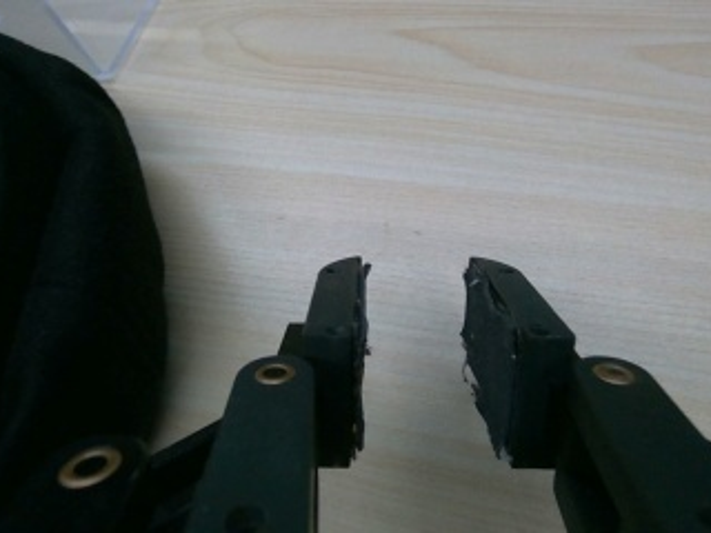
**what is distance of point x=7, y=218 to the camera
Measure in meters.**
0.112 m.

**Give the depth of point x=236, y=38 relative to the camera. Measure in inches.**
7.9 in.

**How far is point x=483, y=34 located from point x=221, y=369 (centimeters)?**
15.4 cm.

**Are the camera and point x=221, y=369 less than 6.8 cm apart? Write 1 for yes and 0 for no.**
0

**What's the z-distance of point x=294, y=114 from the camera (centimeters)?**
17.9 cm.

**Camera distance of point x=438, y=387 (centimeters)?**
13.0 cm.

